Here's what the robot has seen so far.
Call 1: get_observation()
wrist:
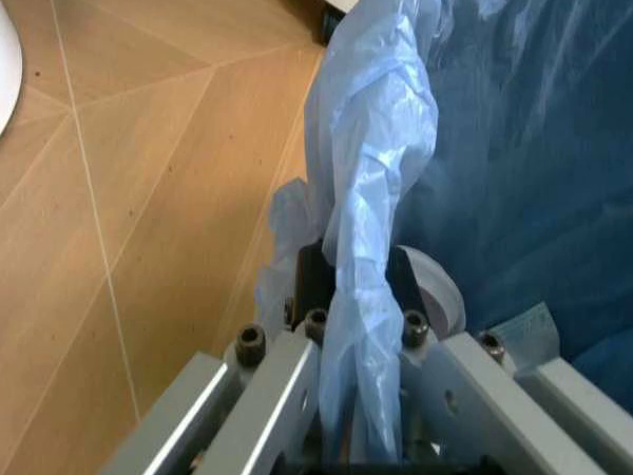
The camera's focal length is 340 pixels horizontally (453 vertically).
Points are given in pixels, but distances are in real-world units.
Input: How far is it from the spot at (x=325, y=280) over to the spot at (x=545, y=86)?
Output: 15.1 centimeters or so.
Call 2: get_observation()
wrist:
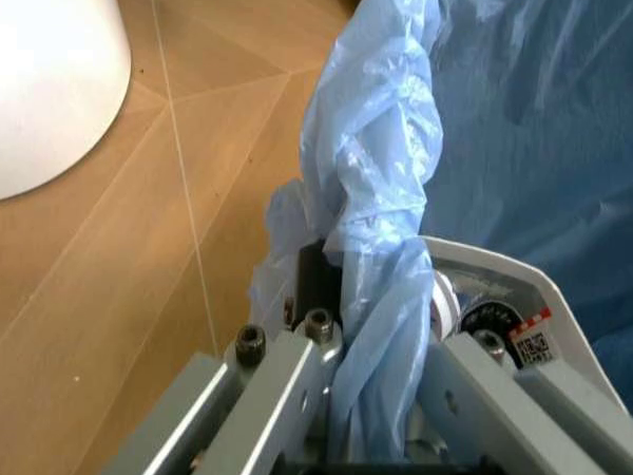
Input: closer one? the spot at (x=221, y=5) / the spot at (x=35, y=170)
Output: It looks like the spot at (x=35, y=170) is nearer.
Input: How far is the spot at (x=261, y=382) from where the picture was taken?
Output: Roughly 7.5 centimeters.
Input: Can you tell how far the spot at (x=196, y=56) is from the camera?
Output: Around 57.0 centimeters.
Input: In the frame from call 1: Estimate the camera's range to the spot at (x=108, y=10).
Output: The camera is 52.8 centimeters from the spot at (x=108, y=10).
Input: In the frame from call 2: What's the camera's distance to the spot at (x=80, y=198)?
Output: About 45.8 centimeters.
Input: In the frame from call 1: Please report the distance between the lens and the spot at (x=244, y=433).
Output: 6.6 centimeters or so.
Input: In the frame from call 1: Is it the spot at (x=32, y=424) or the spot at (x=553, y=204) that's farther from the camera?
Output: Farther: the spot at (x=32, y=424)
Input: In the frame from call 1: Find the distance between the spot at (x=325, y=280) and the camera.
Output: Around 11.0 centimeters.
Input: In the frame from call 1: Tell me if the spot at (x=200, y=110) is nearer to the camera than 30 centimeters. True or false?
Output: false
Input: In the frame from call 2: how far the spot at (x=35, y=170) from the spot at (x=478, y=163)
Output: About 51.6 centimeters, straight-line.
